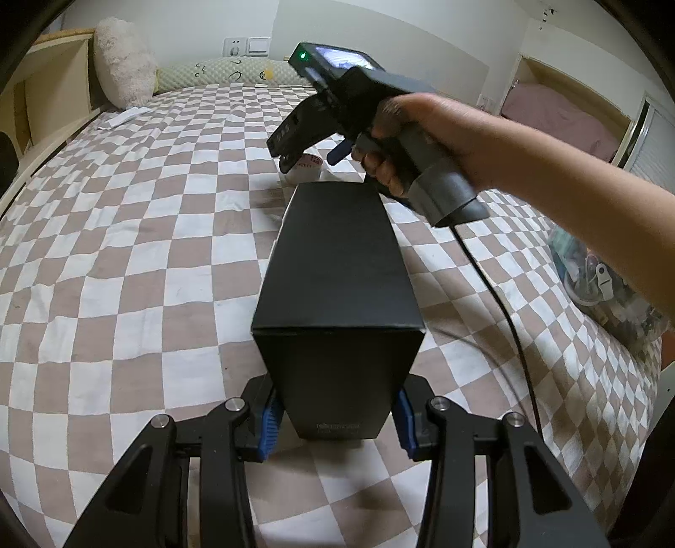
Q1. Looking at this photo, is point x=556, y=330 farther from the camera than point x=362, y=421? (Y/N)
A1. Y.

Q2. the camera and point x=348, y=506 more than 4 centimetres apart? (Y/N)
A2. Y.

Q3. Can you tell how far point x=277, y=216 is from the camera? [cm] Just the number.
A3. 25.5

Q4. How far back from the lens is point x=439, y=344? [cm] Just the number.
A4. 19.1

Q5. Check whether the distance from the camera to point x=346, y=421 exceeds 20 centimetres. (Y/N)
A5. N.

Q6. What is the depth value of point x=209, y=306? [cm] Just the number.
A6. 16.9

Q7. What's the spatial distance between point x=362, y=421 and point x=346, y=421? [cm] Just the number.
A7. 0.7

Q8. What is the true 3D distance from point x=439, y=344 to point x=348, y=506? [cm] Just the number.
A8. 13.7

